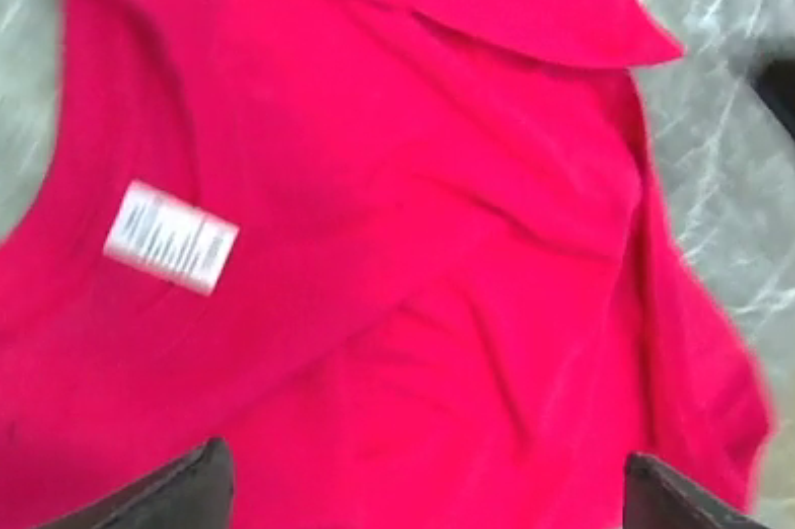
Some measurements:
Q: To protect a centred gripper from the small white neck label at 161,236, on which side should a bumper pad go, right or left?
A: left
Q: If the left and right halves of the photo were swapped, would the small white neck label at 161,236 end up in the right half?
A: yes
